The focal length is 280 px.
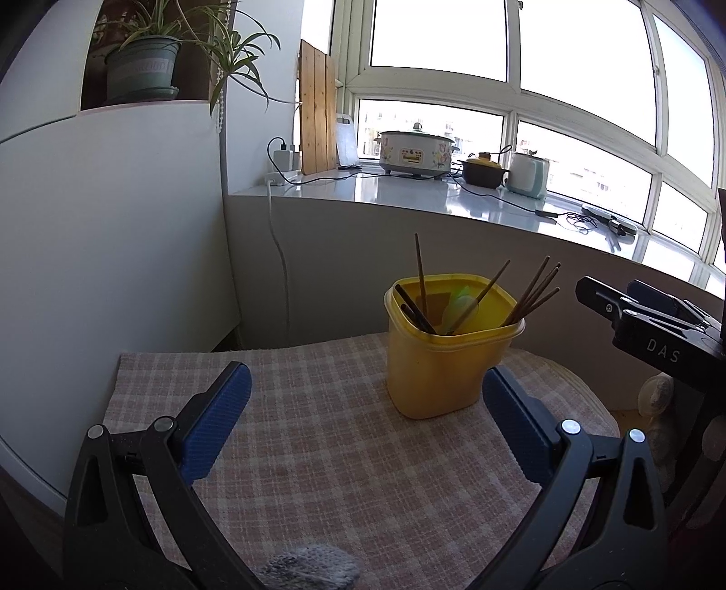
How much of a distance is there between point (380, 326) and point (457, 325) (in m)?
0.241

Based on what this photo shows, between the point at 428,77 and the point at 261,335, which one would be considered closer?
the point at 261,335

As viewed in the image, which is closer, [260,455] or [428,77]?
[260,455]

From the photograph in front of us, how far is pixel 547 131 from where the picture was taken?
0.859m

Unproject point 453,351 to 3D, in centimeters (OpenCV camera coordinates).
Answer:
(7.8, 5.6, 23.1)

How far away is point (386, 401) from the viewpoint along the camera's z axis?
328 millimetres

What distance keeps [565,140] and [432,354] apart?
1.225m

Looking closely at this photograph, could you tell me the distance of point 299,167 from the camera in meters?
0.658

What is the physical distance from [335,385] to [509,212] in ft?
1.545

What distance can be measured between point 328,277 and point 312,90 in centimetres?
61.2

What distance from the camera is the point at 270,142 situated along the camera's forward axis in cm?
56.9

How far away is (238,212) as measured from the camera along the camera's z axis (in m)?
0.517

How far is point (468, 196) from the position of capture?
0.612m

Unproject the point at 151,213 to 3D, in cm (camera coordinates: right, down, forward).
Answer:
(-34.1, -11.9, 34.1)

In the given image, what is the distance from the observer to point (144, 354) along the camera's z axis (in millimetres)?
330

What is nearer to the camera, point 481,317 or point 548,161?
point 481,317

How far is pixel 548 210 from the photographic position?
0.642 metres

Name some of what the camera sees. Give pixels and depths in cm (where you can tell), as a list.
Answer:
- light green utensil [458,307]: 32.3 cm
- pink checked cloth [318,454]: 25.5 cm
- yellow plastic container [447,359]: 24.0 cm
- grey ledge wall [409,254]: 46.9 cm
- white wall [114,227]
